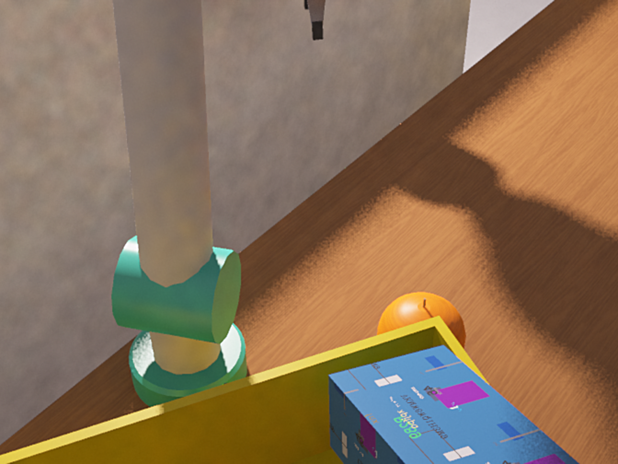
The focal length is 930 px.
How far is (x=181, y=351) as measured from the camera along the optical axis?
82.2cm

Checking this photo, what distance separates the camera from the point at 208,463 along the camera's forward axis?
0.76 metres

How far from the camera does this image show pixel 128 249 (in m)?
0.80

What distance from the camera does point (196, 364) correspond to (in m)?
0.84

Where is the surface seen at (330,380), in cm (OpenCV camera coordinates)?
(1.6, 11.0, 68.8)

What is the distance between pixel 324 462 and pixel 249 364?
0.14 metres

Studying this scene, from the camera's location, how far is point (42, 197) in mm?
1082

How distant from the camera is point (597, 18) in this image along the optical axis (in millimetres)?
1421

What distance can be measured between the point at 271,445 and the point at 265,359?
134 mm

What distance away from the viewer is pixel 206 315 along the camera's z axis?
771 millimetres

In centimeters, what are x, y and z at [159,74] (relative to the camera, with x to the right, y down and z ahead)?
(-10.8, -11.3, 67.1)

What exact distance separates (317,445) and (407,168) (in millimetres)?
435

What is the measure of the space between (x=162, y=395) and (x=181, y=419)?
0.12m

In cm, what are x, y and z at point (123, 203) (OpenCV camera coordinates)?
(-23.8, -3.7, 120.0)

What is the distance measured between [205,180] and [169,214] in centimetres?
3.9

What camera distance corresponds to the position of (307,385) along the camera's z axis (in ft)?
2.45

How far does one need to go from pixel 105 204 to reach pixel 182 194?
47.0cm

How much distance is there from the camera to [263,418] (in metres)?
0.75
